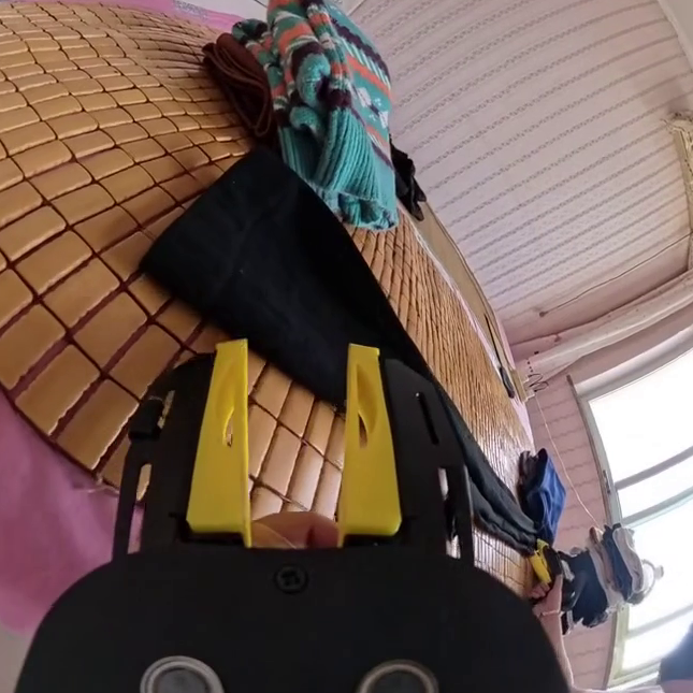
Input: Depth of the surface at 331,299 from the viewer?
(A) 307 mm (B) 159 mm (C) 42 mm (D) 82 mm
Output: (A) 307 mm
Input: the surface at 490,259 further from lens than the surface at 129,274
(A) Yes (B) No
Output: (A) Yes
Input: Tell me the distance from the viewpoint to the surface at 226,262.
(A) 46 mm (B) 96 mm (C) 22 mm (D) 204 mm
Output: (D) 204 mm
Input: Identify the one closer to the camera: the surface at 538,532 or the surface at 565,375.
(A) the surface at 565,375 (B) the surface at 538,532
Output: (B) the surface at 538,532
